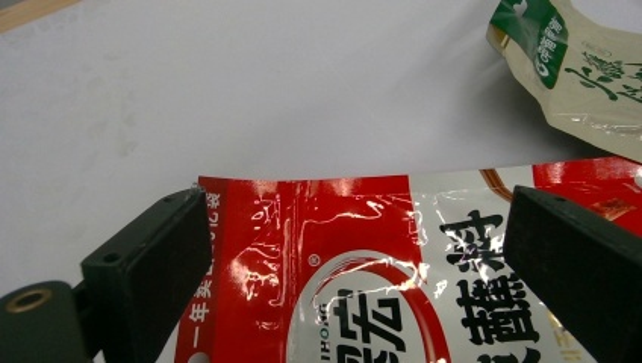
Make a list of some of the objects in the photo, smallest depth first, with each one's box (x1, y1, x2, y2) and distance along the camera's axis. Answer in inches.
1. red and white packet: [176, 157, 642, 363], 5.6 in
2. beige and green pouch: [488, 0, 642, 162], 7.0 in

